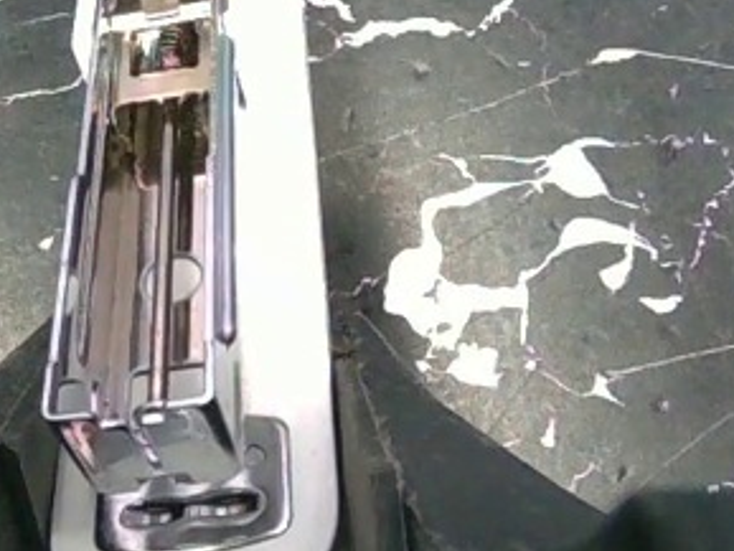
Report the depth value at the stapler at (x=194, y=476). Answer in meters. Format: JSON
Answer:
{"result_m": 0.110}
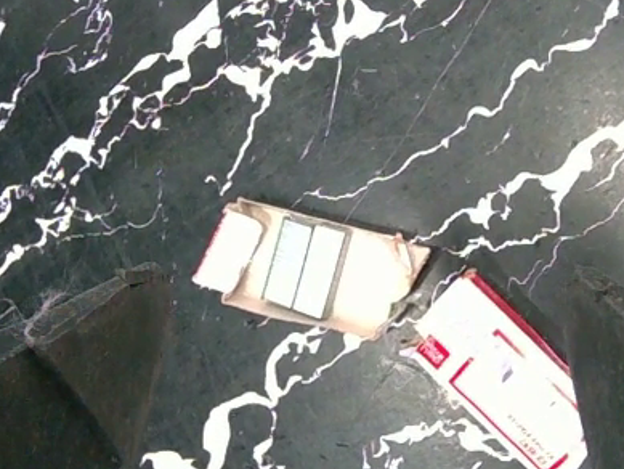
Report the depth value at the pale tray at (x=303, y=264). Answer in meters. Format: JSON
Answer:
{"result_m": 0.267}
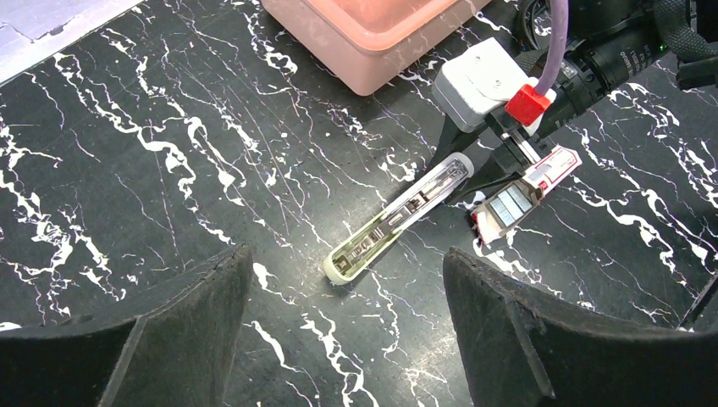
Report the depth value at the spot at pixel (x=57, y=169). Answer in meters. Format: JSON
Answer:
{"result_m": 0.383}
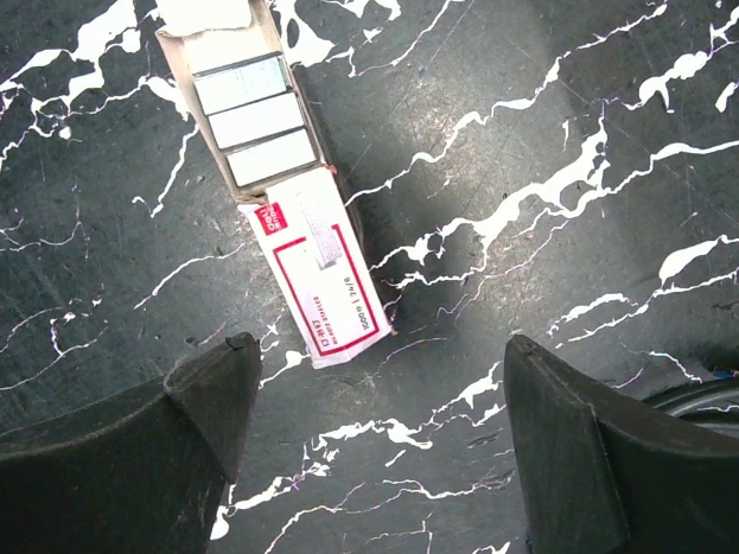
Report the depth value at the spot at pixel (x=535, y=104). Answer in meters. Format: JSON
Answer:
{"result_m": 0.193}
